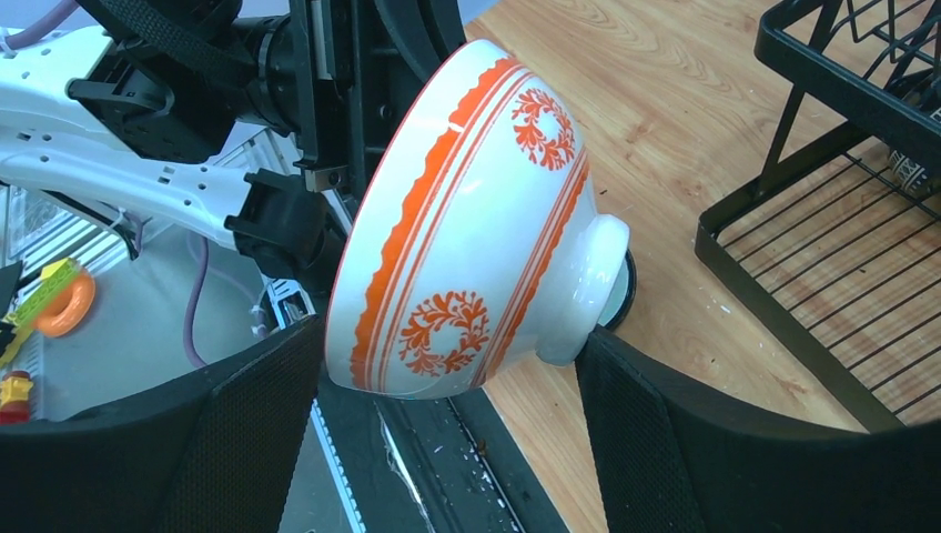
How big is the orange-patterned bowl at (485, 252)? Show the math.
Real size ≈ 8.9 cm
Edges: (422, 398), (553, 93)
Apparent size = √((553 - 422)² + (398 - 93)²) = 332 px
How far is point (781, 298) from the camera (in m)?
0.39
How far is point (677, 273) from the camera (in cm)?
42.9
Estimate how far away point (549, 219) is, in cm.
11.7
